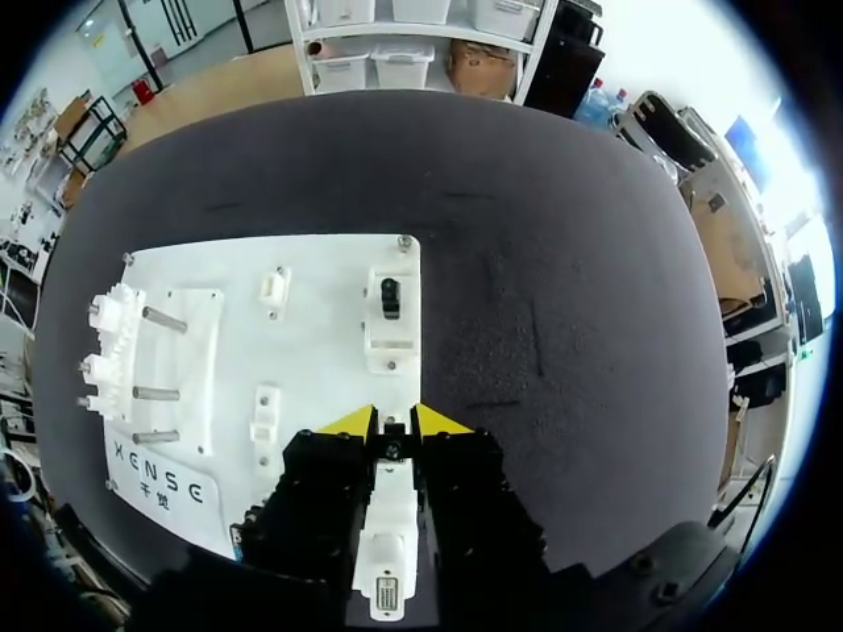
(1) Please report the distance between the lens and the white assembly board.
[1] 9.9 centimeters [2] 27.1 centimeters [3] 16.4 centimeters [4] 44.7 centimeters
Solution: [3] 16.4 centimeters
